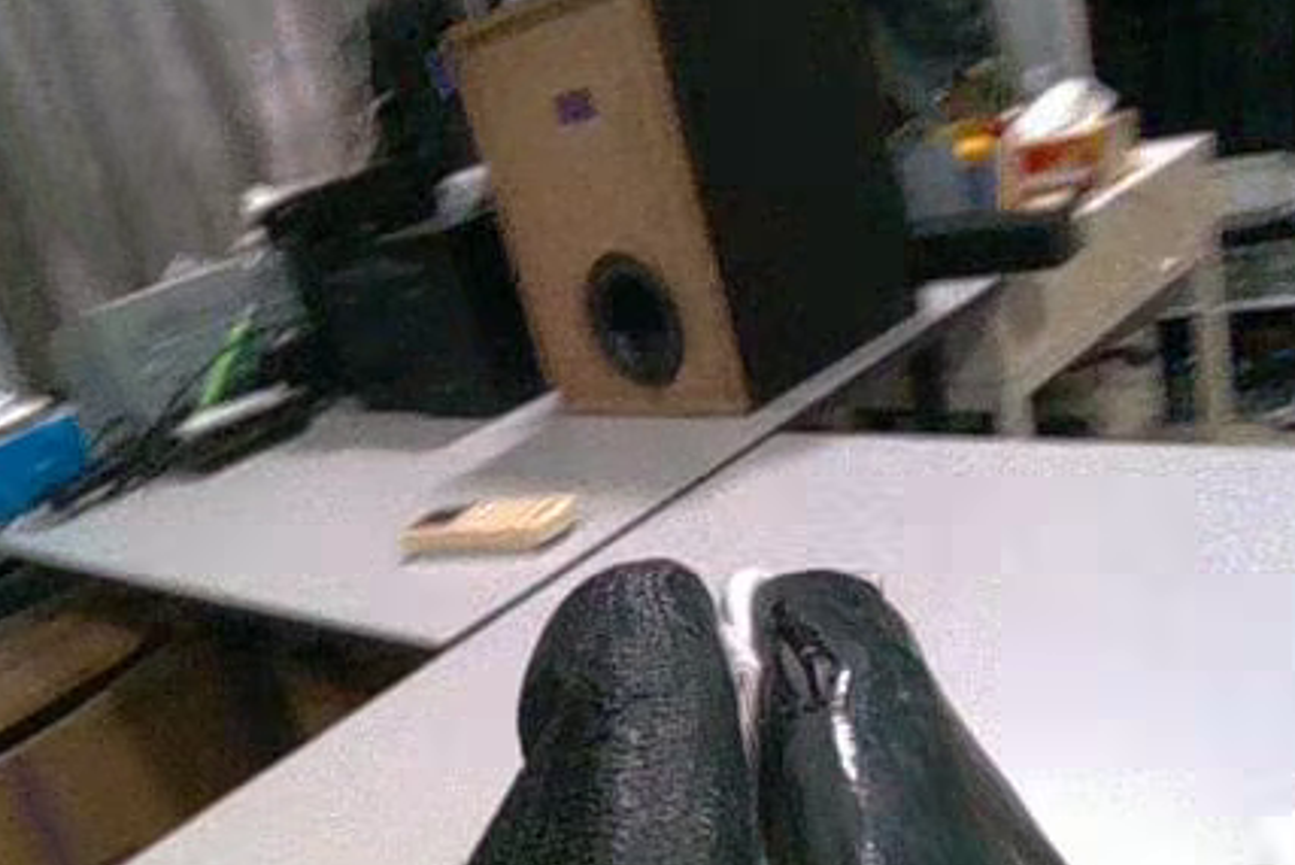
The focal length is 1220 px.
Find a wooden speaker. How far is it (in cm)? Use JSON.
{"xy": [677, 107], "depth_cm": 82.6}
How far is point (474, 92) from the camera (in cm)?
93.7
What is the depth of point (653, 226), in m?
0.883
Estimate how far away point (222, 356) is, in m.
1.302
